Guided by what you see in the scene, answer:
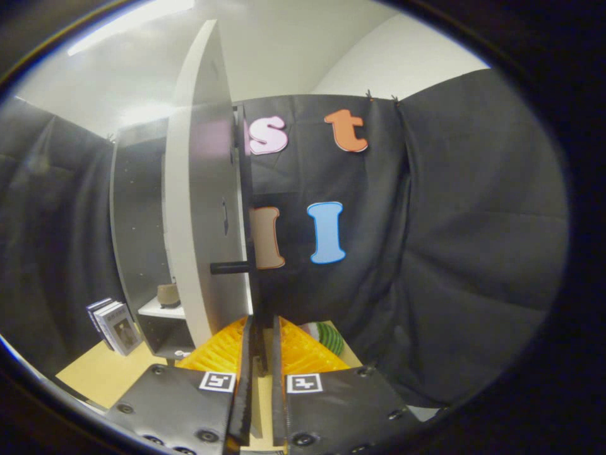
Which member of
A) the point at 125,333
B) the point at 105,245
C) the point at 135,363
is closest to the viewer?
the point at 135,363

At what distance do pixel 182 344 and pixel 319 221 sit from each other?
0.81 meters

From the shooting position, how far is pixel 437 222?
78.3 centimetres

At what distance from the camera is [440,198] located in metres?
0.76

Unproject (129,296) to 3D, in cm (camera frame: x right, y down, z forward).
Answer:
(-47.7, 22.1, 39.3)

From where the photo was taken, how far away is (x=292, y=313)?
3.244ft

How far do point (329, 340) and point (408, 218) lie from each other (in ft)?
2.38

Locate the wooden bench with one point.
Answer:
(97, 376)

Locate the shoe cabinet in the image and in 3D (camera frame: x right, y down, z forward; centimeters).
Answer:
[138, 221], at (-51.1, -2.9, 50.1)

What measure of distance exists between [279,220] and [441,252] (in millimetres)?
756

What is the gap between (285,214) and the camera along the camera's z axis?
92.9cm

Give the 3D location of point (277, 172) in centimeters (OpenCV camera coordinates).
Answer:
(-11.1, -28.7, 90.9)

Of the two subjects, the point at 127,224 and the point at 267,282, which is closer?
the point at 127,224

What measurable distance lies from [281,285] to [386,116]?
113.9 cm

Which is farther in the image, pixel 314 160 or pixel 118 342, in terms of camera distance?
pixel 314 160

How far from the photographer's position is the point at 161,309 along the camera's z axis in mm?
442

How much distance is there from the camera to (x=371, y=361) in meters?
1.07

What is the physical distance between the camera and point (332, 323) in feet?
3.27

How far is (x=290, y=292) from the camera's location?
97.1cm
